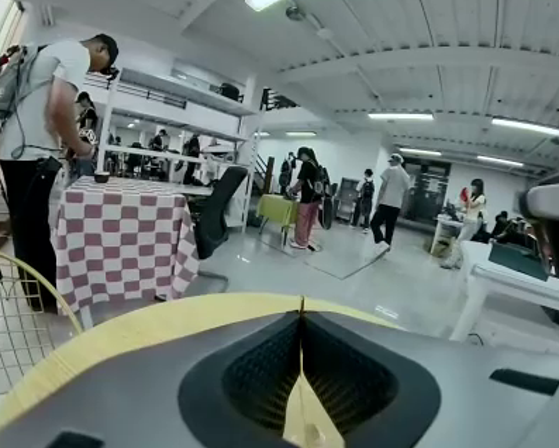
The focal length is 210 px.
Depth order question: does pixel x=289, y=255 come after the checked table at x=121, y=243 going away from the camera? (Y/N)
Y.
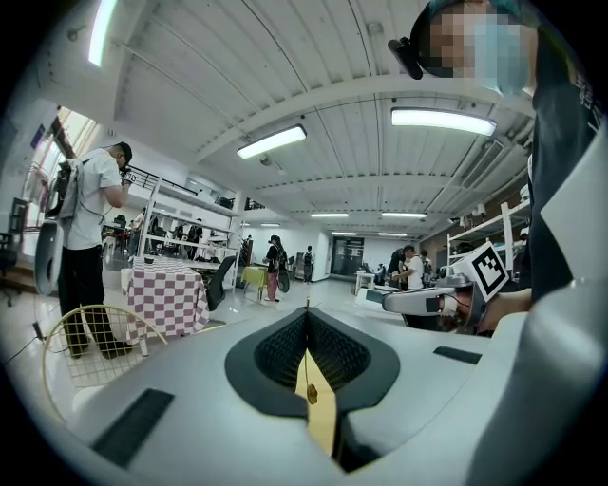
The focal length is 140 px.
Depth order question: does pixel x=244, y=184 come after pixel x=272, y=142 going away from the camera? (Y/N)
Y.
